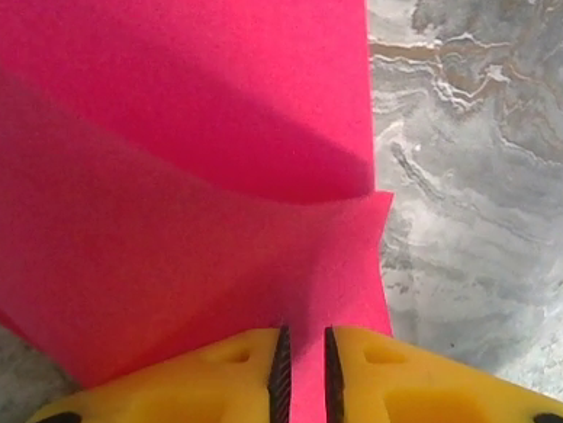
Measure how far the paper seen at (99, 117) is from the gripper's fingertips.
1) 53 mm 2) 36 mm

1

